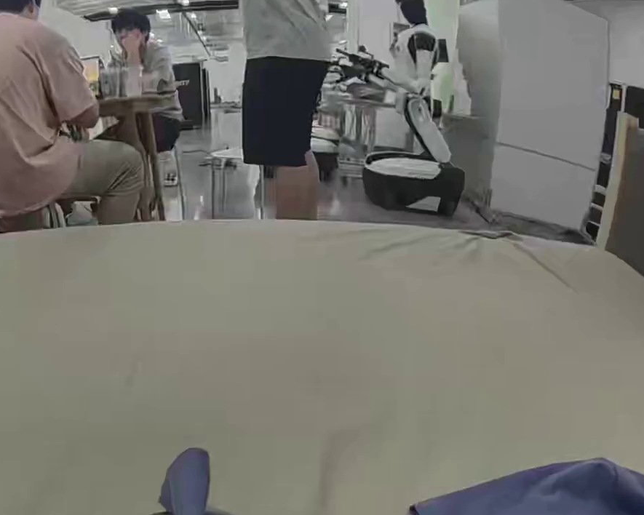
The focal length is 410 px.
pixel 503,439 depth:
0.34 meters
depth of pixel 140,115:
1.99 meters
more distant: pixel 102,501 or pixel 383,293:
Pixel 383,293
